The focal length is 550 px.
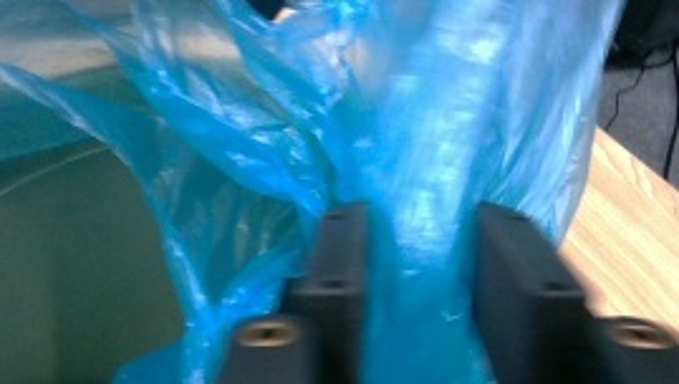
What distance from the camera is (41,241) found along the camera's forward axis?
0.726 ft

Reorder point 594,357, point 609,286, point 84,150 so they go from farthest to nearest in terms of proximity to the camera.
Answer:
point 609,286 > point 84,150 > point 594,357

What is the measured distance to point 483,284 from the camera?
0.094 meters

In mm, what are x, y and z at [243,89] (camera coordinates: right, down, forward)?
(-25, -27, 148)

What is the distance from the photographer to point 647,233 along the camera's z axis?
1.373 feet

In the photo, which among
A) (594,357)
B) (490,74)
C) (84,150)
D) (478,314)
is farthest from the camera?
(84,150)

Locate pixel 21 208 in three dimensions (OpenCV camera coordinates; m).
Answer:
(-0.120, 0.006, 0.212)

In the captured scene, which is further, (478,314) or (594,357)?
(478,314)

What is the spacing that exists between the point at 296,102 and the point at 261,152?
17mm

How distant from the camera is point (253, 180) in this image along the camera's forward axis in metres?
0.141

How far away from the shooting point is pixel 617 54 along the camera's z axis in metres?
1.633

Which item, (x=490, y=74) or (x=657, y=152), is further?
(x=657, y=152)

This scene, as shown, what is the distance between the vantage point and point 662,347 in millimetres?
64

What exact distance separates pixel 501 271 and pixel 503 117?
55mm

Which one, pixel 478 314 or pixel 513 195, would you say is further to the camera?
pixel 513 195

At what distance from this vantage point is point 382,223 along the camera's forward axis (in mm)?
108

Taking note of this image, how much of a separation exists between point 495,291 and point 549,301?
0.59 inches

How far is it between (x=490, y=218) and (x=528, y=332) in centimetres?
2.7

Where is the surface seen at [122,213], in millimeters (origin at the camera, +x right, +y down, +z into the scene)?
(-93, 10, 240)

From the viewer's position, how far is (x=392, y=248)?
0.105m

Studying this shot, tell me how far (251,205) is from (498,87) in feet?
0.239

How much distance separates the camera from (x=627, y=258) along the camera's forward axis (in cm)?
40.1
